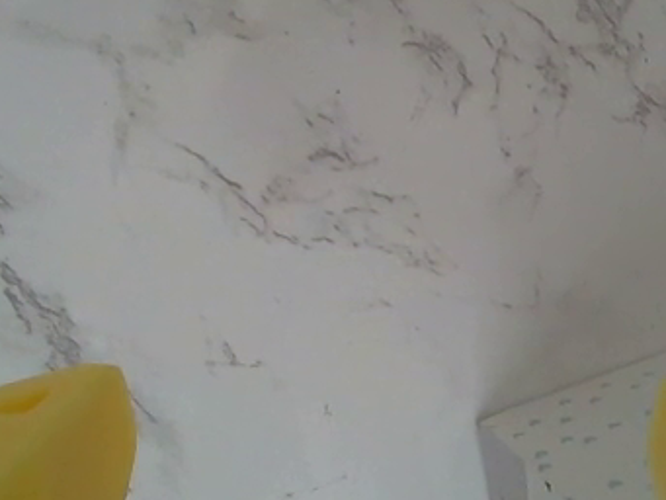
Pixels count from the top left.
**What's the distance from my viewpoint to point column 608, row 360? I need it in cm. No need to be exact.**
25

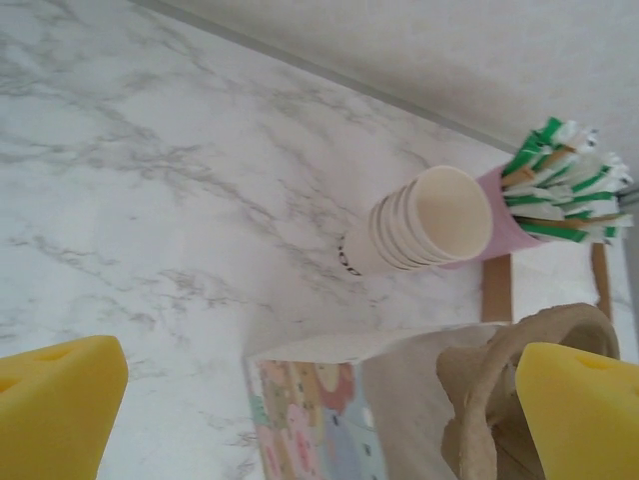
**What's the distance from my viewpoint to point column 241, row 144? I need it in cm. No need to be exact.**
50

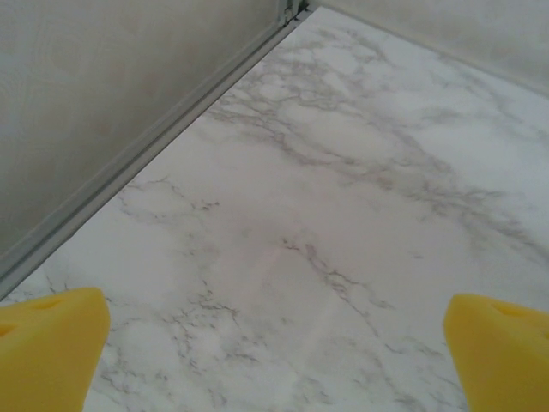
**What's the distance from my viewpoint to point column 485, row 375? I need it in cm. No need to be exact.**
8

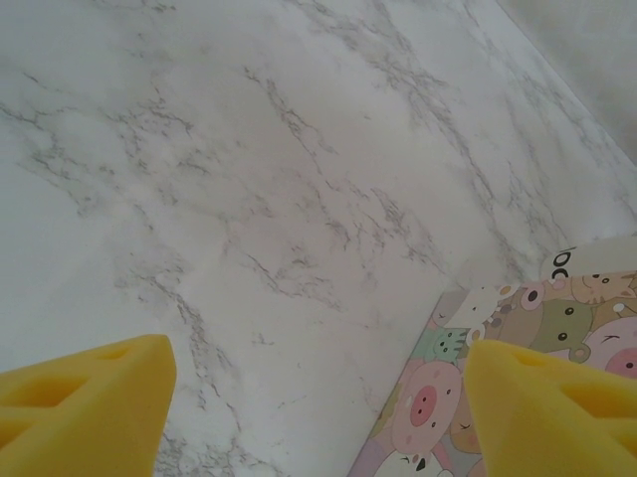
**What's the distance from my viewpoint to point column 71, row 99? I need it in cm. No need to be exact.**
24

